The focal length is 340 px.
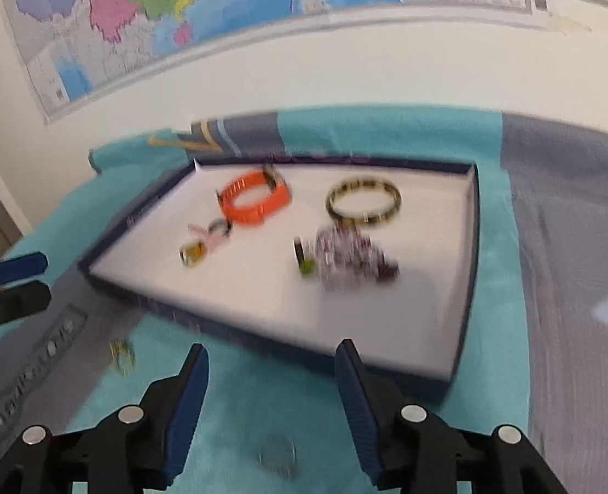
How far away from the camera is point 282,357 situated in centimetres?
16.8

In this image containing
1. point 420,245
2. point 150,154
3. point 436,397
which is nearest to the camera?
point 436,397

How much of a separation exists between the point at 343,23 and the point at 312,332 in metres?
0.307

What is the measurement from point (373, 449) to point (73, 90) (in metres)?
0.730

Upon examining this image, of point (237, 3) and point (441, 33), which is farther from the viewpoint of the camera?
point (237, 3)

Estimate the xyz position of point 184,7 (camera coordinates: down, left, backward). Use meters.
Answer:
(-0.312, 0.142, -0.331)

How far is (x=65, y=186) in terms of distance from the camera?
2.447 ft

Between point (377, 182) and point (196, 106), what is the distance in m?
0.301

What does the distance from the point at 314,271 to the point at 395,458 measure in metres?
0.162

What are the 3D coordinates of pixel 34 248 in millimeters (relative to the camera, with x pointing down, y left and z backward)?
(-4, 388, -372)

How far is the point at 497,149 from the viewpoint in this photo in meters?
0.294

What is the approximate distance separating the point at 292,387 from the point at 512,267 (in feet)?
0.519

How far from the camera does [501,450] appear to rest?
0.191ft

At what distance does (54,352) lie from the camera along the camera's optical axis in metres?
0.213

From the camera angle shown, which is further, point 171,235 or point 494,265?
point 171,235

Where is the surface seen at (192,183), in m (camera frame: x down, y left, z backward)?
(-0.074, 0.126, -0.363)

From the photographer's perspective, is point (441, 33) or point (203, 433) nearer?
point (203, 433)

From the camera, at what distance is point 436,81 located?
0.299m

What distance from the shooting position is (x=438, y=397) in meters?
0.131

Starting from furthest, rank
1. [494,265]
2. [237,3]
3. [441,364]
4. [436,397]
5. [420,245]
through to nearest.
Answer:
1. [237,3]
2. [420,245]
3. [494,265]
4. [441,364]
5. [436,397]

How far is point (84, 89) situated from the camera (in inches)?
19.12

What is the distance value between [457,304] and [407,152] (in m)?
0.209

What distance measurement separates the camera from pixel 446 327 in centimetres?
17.0
